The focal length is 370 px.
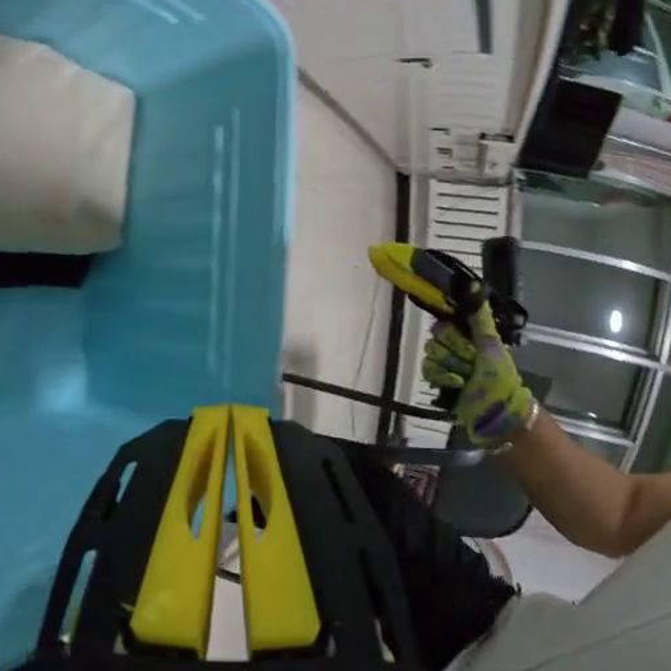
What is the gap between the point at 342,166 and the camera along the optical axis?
1.706 meters

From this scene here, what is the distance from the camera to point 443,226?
2650 millimetres

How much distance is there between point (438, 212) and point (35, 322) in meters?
2.659

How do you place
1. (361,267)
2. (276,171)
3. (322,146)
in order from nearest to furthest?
(276,171) < (322,146) < (361,267)

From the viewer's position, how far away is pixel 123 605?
48 millimetres

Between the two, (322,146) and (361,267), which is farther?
(361,267)

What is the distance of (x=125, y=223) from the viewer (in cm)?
47.1

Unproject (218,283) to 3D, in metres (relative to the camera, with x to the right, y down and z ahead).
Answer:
(-0.143, -0.068, 0.451)

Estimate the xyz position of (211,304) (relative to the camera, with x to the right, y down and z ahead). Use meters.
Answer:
(-0.155, -0.043, 0.458)

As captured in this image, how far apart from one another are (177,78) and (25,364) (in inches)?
18.07

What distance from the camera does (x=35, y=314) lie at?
0.413 meters

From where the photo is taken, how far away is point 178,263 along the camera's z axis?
46.2cm

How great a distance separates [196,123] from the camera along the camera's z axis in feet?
1.430

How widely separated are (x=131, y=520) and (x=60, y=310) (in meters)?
0.537

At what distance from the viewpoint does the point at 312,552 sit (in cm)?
6.9

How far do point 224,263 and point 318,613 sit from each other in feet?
1.428

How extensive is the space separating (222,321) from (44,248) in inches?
10.09

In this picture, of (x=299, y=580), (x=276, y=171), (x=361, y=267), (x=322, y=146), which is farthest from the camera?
(x=361, y=267)

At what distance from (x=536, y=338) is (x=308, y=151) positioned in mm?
2339

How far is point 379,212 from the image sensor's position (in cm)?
238.5

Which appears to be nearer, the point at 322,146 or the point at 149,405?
the point at 149,405

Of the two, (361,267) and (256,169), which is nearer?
(256,169)

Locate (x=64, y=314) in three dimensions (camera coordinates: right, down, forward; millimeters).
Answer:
(-399, -47, 463)
